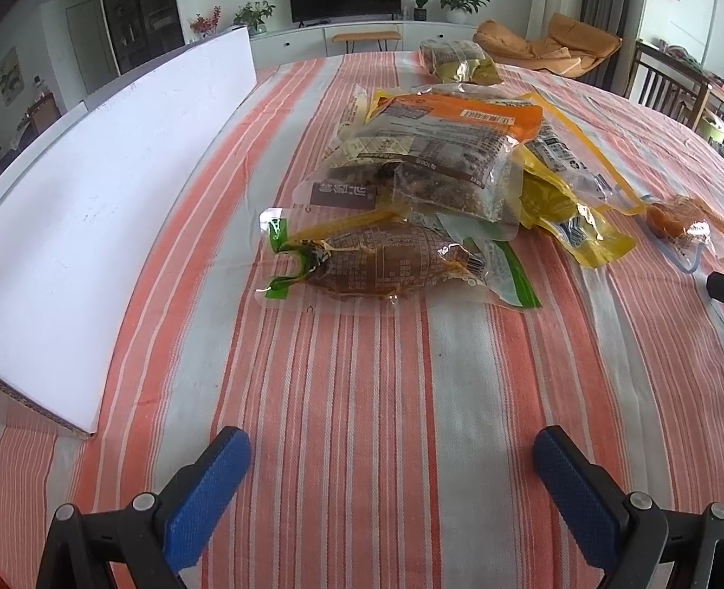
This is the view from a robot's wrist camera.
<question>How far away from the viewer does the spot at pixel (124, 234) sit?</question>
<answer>About 17.9cm</answer>
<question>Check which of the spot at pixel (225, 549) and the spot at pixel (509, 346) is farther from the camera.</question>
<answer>The spot at pixel (509, 346)</answer>
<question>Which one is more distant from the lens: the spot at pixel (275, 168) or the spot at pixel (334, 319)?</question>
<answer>The spot at pixel (275, 168)</answer>
